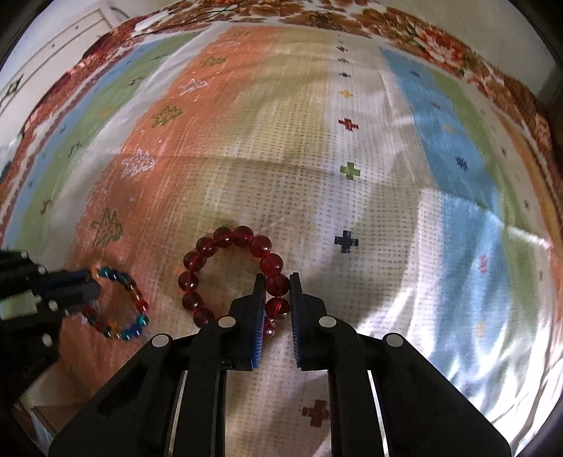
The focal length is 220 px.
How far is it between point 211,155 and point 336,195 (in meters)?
0.105

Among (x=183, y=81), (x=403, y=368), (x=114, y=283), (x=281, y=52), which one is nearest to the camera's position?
(x=403, y=368)

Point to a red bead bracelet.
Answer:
[194, 282]

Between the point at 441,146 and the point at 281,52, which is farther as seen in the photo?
the point at 281,52

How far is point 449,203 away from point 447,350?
0.123 metres

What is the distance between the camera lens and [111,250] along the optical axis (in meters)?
0.134

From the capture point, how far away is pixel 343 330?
71mm

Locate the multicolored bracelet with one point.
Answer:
(135,310)

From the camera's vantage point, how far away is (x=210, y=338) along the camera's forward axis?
6.7cm

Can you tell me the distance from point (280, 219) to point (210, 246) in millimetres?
48

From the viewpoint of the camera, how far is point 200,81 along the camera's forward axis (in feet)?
0.710

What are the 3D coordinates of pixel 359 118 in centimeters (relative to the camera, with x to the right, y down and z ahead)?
(7.9, -11.2, 18.6)

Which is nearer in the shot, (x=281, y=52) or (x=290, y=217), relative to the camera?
(x=290, y=217)

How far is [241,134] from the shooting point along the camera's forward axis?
173 mm

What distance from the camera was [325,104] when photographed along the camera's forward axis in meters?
0.190

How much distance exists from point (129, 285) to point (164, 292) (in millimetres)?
30

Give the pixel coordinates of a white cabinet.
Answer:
(64, 51)

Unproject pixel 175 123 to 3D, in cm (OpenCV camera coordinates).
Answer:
(-10.8, -10.9, 18.4)

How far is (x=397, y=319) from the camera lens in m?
0.117

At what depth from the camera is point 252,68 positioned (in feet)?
0.736
